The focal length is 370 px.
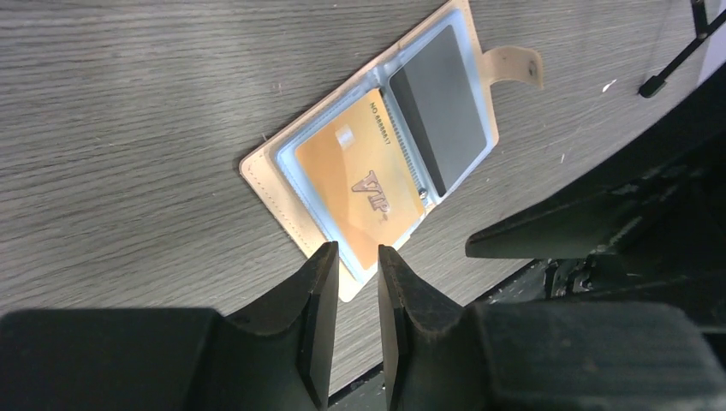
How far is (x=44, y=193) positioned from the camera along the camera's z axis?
124 millimetres

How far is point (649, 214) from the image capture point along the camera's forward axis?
15.1 cm

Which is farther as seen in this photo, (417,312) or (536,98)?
(536,98)

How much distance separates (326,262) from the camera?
119mm

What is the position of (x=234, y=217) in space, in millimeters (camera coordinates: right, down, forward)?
(-58, 5, 167)

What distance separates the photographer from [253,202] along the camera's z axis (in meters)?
0.17

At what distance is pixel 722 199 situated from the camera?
0.13 m

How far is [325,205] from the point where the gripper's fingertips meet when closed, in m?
0.04

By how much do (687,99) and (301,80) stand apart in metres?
0.15

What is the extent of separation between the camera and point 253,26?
14.8 centimetres

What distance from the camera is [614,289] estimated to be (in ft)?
0.41

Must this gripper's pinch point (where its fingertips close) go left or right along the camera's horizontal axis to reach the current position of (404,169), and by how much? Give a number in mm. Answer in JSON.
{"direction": "right", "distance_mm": 27}

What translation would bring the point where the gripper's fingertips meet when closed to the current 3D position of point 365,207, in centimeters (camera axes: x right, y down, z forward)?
(0.5, -1.8, 5.3)

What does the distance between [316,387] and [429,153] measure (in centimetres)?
16.3

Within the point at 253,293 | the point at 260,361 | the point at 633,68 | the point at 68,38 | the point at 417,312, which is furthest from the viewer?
the point at 633,68

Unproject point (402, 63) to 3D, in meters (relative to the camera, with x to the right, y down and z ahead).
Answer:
(0.021, -0.074, 0.191)

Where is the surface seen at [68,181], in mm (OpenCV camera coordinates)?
(-102, -8, 127)

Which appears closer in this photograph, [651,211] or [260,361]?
[260,361]

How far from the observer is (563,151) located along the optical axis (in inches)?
13.20

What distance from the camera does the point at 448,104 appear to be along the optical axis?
0.710 ft

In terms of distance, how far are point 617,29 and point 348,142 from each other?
305 mm

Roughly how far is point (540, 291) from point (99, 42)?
0.42 metres

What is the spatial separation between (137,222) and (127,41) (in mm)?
66

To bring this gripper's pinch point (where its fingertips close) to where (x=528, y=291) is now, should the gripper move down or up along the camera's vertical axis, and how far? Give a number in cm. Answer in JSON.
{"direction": "down", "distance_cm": 6.9}

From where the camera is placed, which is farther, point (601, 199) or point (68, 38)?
point (601, 199)

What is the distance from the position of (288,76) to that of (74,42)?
0.246 feet

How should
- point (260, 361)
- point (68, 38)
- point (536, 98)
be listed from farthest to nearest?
point (536, 98), point (68, 38), point (260, 361)
